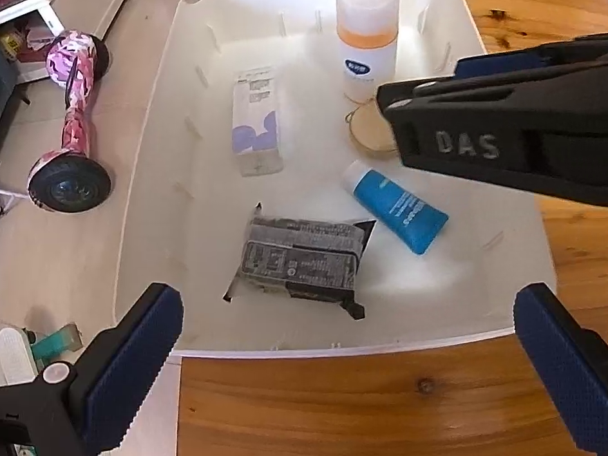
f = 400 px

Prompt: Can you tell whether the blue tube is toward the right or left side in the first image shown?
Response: right

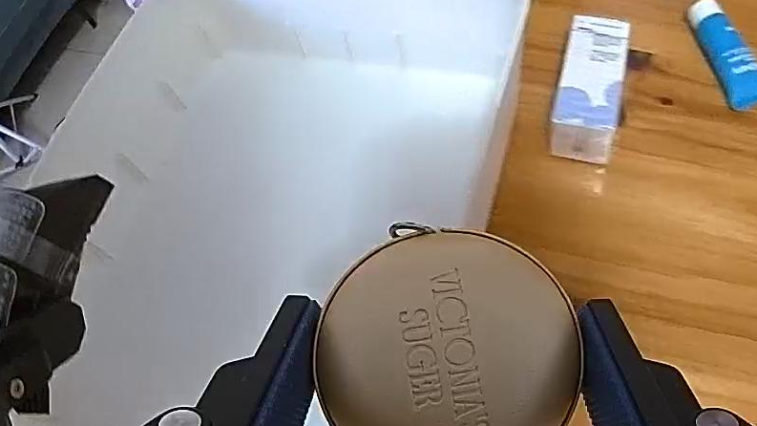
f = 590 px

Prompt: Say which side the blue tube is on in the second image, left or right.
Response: right

